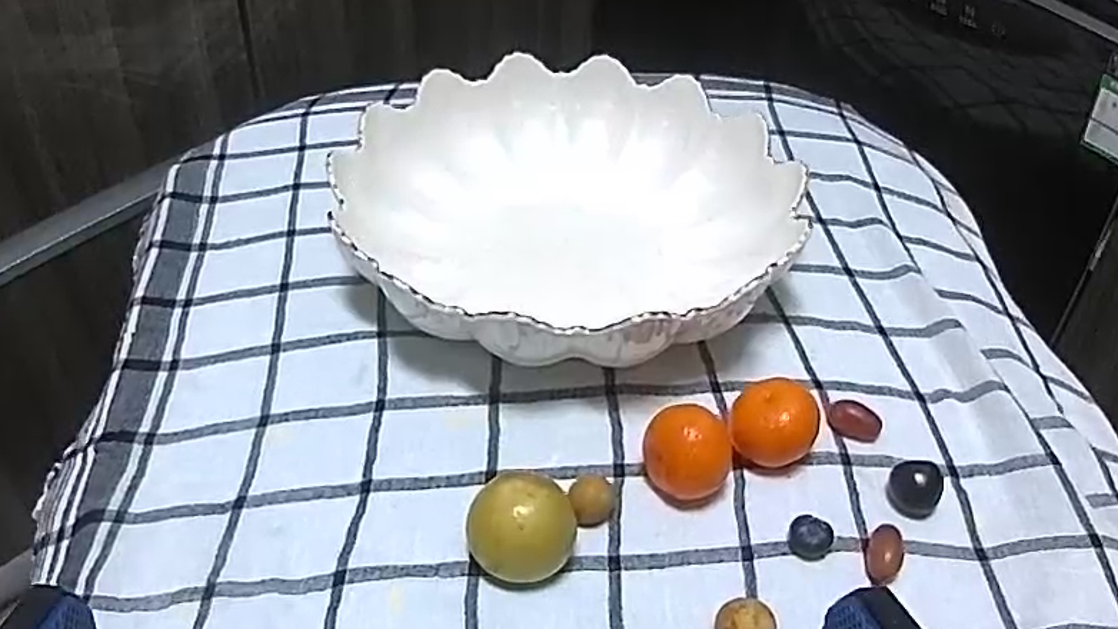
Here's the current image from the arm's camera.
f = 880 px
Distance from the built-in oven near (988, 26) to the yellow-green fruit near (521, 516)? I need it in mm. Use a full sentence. Between the yellow-green fruit near (521, 516) and the built-in oven near (988, 26), the distance is 574 millimeters.
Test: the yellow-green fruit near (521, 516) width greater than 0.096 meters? Nope
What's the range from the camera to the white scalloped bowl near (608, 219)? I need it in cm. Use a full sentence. In camera coordinates, the white scalloped bowl near (608, 219) has a depth of 57.1 centimeters.
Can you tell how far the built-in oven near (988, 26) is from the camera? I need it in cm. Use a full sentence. The built-in oven near (988, 26) lies at roughly 59.1 centimeters from the camera.
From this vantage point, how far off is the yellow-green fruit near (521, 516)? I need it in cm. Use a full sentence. Relative to the camera, the yellow-green fruit near (521, 516) sits at a depth of 36.1 centimeters.
